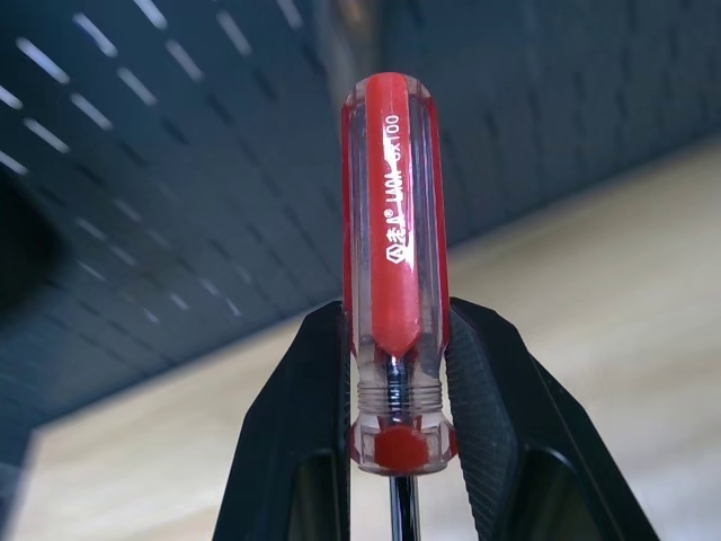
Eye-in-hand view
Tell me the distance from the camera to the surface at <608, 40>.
208 millimeters.
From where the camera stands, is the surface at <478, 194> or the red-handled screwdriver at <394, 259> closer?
Going with the red-handled screwdriver at <394, 259>.
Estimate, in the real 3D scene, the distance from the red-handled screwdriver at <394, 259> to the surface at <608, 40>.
They're about 196 millimeters apart.
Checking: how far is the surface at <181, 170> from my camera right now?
Its depth is about 221 millimeters.
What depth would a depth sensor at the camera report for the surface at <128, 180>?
It's 220 millimeters away.
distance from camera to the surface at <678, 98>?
About 239 millimeters from the camera.
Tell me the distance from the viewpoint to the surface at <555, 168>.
About 261 millimeters from the camera.
